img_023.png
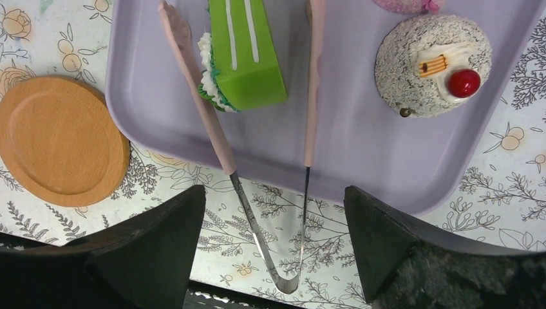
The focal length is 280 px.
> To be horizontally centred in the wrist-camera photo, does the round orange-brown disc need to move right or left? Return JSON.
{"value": "right"}
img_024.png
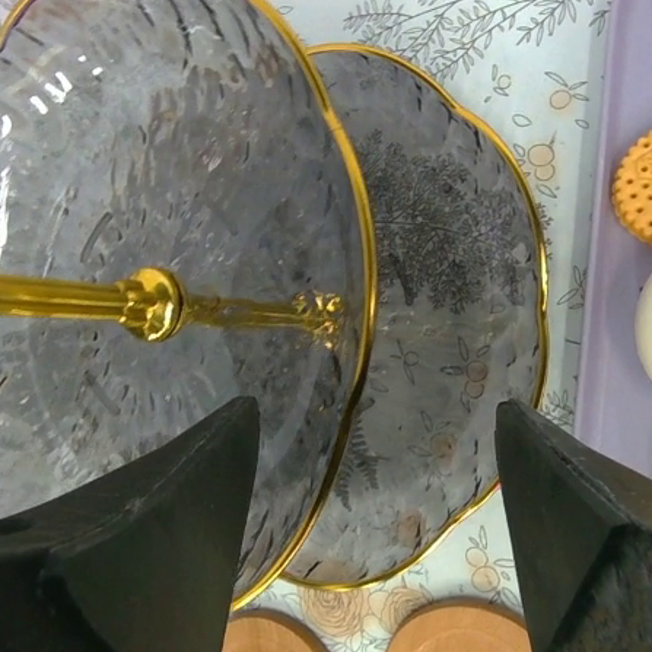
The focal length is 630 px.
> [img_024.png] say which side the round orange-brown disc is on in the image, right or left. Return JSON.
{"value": "right"}
